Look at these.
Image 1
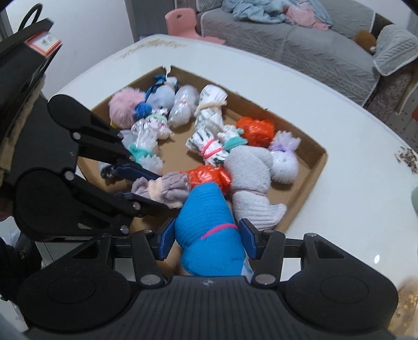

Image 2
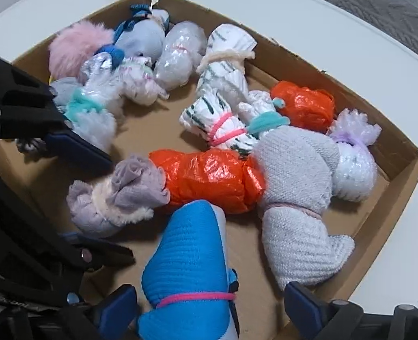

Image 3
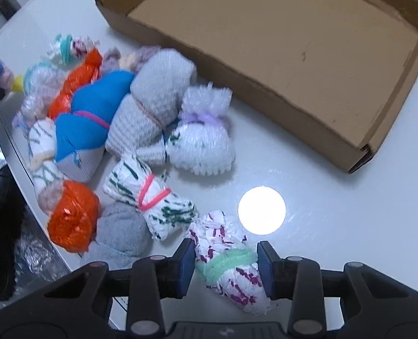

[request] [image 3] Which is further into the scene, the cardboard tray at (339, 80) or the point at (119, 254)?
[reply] the cardboard tray at (339, 80)
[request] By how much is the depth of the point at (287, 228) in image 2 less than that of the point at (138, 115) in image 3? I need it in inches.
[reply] 1.2 inches
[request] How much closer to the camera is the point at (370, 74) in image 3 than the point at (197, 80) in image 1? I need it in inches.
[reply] 2.6 inches
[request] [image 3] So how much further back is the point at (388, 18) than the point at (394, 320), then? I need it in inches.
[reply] 6.2 inches
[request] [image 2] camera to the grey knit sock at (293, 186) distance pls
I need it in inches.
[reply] 6.0 inches
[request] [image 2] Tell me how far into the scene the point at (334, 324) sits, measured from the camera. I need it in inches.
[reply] 2.8 inches
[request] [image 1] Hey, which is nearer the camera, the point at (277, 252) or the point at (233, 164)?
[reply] the point at (277, 252)
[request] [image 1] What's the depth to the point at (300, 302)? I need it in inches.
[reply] 1.6 inches
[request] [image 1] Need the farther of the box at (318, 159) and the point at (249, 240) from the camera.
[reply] the box at (318, 159)
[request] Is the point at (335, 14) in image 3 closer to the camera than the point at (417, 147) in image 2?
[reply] no
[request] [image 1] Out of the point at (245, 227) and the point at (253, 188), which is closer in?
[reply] the point at (245, 227)
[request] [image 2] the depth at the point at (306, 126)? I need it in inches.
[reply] 7.9 inches
